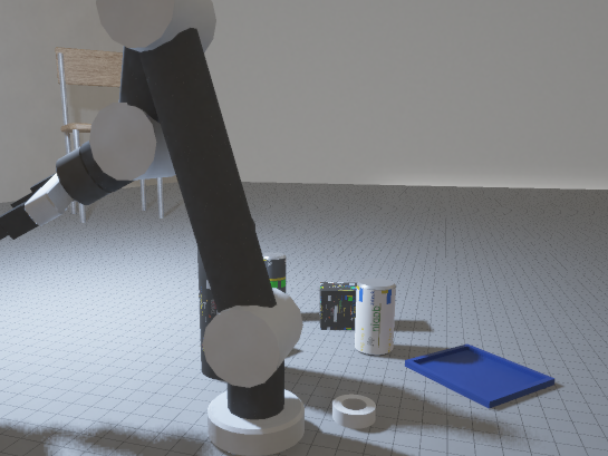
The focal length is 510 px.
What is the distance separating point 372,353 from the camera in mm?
862

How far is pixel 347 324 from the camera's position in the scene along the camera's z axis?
3.246ft

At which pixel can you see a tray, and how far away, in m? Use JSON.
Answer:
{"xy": [480, 375], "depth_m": 0.792}

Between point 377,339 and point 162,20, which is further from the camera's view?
point 377,339

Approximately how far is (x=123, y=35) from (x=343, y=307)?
0.62 metres

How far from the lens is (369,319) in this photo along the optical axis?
85.5cm

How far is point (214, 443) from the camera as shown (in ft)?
1.91

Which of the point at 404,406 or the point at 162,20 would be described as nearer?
the point at 162,20

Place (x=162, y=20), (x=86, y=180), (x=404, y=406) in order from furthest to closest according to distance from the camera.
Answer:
1. (x=404, y=406)
2. (x=86, y=180)
3. (x=162, y=20)

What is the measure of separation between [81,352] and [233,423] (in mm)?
413

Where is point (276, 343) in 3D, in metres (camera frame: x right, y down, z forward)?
(-0.030, 0.125, 0.543)

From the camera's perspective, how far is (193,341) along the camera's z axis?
0.92 m

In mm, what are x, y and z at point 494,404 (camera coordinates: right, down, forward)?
(260, 241, 697)

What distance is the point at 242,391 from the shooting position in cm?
57.9

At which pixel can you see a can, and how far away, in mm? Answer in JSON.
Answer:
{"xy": [375, 317], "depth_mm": 852}

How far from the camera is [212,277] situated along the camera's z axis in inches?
22.50

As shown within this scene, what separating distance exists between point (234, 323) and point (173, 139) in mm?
210

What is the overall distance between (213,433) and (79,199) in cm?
33.5

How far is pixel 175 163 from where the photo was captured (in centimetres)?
56.7
